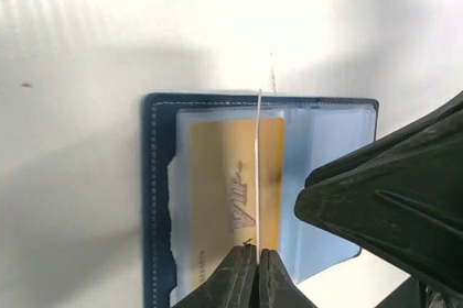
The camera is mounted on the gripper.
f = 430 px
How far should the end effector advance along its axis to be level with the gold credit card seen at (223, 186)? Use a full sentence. Depth-wise, along the approach, the gold credit card seen at (223, 186) lies in front of the fingers by 1.9 inches.
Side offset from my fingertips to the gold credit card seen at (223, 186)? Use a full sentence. To be in line with the gold credit card seen at (223, 186), the fingertips should slide 0.7 inches to the left.
